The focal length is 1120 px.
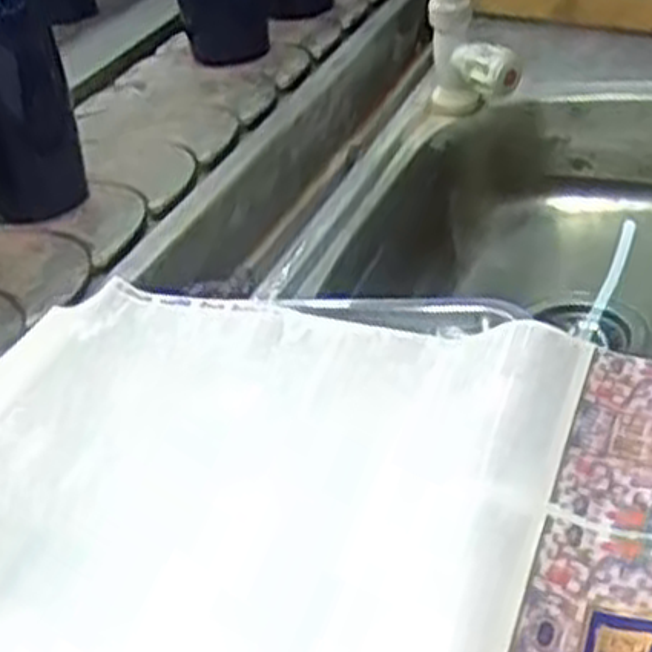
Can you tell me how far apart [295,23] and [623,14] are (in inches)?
13.27

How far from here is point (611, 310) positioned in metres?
0.813

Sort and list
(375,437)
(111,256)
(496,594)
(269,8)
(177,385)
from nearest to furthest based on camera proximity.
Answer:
(496,594), (375,437), (177,385), (111,256), (269,8)

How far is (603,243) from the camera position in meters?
0.919

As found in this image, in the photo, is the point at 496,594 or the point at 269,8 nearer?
the point at 496,594

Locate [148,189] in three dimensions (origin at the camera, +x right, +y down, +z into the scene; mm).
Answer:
(-135, -104, 877)

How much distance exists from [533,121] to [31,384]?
1.776 ft

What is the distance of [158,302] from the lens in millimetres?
709

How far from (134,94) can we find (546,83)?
0.388 metres

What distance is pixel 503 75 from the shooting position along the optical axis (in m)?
0.930

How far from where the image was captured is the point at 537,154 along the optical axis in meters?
1.029

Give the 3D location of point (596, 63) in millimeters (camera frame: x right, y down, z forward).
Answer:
(251, -245, 1029)

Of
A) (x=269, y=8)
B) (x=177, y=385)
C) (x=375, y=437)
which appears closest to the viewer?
(x=375, y=437)

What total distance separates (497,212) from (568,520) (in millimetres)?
479

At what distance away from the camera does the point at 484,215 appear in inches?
37.30

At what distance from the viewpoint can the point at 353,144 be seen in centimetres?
100.6

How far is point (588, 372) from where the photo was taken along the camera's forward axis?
59.0cm

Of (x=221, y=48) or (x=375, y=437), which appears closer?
(x=375, y=437)

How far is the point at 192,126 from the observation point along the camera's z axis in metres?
0.978

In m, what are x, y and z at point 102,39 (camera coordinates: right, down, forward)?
(-0.238, -0.307, 1.234)

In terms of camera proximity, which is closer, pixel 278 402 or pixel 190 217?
pixel 278 402

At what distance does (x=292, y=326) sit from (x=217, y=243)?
158 millimetres

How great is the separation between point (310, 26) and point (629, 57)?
33.9 cm
